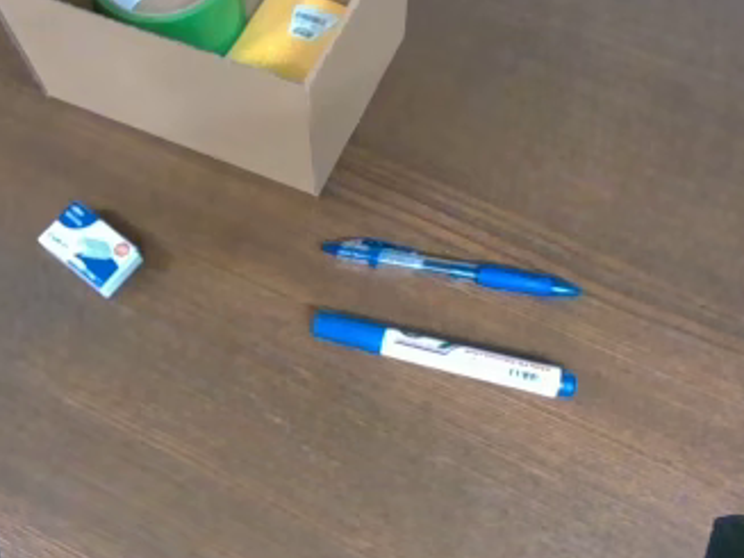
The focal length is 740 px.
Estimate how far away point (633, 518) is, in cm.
36.2
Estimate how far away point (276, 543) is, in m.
0.360
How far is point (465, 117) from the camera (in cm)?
46.1
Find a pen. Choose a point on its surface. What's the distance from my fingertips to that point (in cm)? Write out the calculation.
Where the fingertips would meet: at (351, 547), depth ≈ 9.5 cm
Pen: at (356, 333), depth ≈ 39.1 cm
Forward = object depth − fingertip depth = 39.1 − 9.5 = 29.6 cm
Right of the fingertips ≈ 0.2 cm
Down from the fingertips ≈ -0.4 cm
Straight-line distance = √(forward² + right² + down²) = √(29.6² + 0.2² + (-0.4)²) = 29.6 cm
